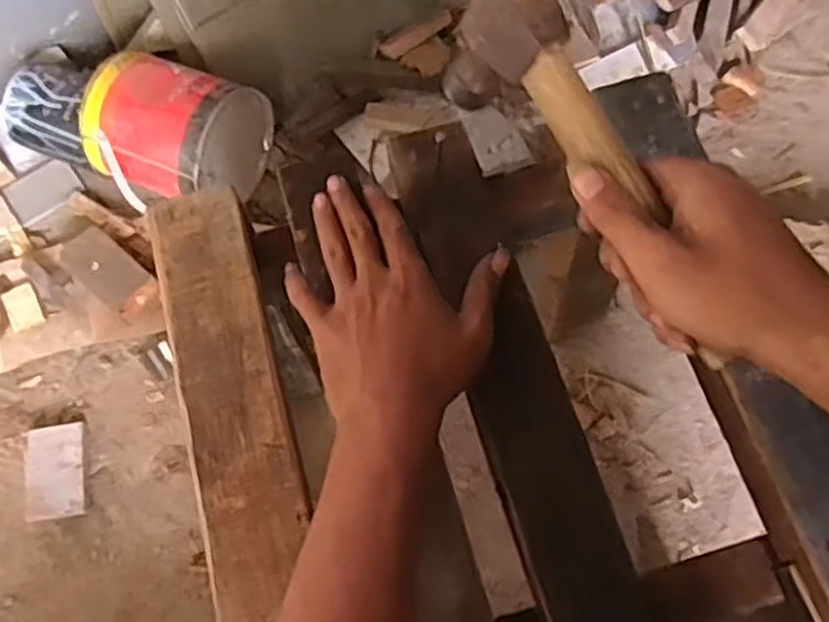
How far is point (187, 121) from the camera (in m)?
0.84
